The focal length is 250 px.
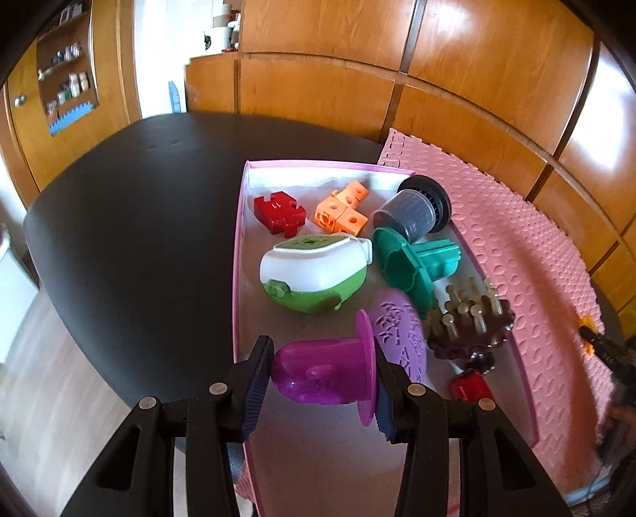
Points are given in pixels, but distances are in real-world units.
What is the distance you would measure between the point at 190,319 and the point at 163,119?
2.207ft

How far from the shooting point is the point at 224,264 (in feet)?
0.701

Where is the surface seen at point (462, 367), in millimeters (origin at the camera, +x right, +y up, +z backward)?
(105, -65, -146)

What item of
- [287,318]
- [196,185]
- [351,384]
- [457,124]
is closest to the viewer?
[351,384]

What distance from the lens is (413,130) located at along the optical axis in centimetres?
42.0

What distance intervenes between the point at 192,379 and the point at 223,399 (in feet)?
0.350

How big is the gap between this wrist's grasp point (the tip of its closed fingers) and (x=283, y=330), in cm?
2.9

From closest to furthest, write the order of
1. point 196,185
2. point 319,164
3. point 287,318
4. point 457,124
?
1. point 287,318
2. point 319,164
3. point 196,185
4. point 457,124

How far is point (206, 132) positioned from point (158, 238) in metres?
0.328

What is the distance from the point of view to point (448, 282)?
19.0 cm

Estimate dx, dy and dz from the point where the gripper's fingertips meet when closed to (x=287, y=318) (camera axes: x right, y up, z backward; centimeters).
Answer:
(-1.8, 0.8, -2.5)

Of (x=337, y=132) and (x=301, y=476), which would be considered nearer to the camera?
(x=301, y=476)

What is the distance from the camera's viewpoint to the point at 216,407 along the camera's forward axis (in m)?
0.064

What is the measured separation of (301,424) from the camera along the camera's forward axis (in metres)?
0.119

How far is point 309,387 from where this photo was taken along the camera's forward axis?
93 mm

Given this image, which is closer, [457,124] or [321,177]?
[321,177]

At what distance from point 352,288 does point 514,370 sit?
145 mm

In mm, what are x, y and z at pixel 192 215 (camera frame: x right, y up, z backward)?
(-143, 71, -251)

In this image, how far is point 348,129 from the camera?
47.3 cm

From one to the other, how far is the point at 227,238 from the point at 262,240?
0.063 metres

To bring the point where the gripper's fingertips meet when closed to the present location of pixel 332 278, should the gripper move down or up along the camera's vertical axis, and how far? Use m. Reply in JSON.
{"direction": "up", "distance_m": 0.034}

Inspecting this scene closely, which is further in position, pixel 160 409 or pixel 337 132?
pixel 337 132

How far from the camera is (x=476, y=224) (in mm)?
271

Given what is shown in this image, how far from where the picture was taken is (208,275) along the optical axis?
0.205 m

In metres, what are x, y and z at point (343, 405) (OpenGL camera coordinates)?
(0.015, -0.075, -0.128)

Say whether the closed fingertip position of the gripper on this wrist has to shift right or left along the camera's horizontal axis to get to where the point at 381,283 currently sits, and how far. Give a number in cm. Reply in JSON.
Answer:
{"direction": "right", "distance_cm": 4.9}

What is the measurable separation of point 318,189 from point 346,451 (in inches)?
8.93
